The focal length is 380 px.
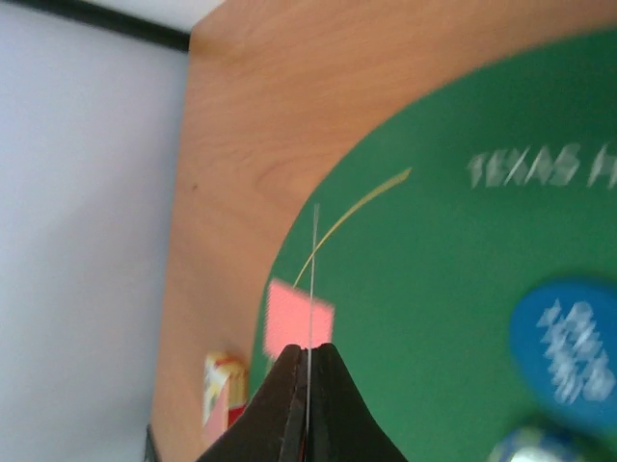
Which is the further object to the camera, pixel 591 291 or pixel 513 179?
pixel 513 179

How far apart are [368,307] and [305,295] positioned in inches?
2.74

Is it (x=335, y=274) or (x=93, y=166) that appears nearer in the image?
(x=335, y=274)

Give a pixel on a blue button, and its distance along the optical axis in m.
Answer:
(569,351), 0.132 m

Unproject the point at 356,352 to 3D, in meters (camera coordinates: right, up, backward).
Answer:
(0.029, -0.075, -0.232)

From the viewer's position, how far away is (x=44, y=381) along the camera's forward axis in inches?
24.91

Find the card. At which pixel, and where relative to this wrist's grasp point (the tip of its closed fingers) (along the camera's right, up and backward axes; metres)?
(297, 316), offset (-0.010, -0.032, -0.194)

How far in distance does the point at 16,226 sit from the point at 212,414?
0.431 meters

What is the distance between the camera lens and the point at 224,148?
443mm

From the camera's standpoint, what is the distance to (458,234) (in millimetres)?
176

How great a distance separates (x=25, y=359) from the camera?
2.001ft

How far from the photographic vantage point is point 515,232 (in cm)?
15.3

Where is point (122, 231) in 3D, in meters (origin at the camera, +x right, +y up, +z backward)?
(-0.316, -0.002, -0.638)

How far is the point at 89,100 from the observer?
1.868 feet

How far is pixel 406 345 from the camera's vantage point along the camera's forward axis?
19.9 cm

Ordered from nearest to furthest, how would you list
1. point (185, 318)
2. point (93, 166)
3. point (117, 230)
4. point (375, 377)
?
point (375, 377), point (185, 318), point (93, 166), point (117, 230)

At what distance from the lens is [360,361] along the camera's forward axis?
0.750 ft

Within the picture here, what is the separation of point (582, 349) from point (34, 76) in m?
0.681

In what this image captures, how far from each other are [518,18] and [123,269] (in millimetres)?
663
